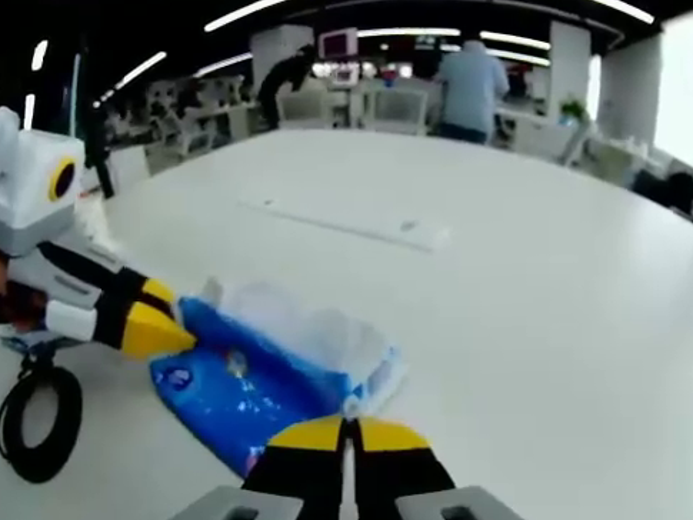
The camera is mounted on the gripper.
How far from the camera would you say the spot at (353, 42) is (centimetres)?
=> 266.1 centimetres
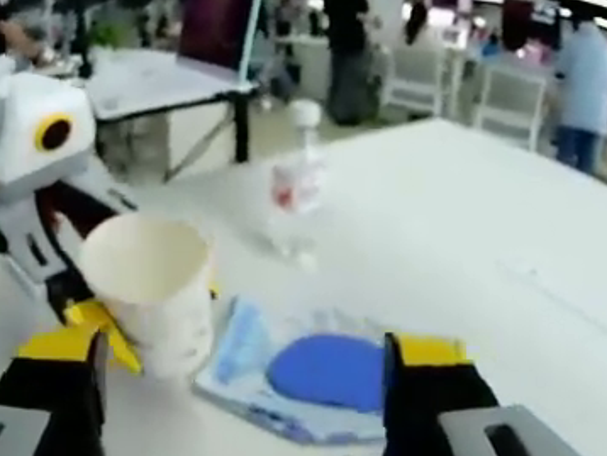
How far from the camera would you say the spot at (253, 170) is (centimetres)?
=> 62.9 centimetres
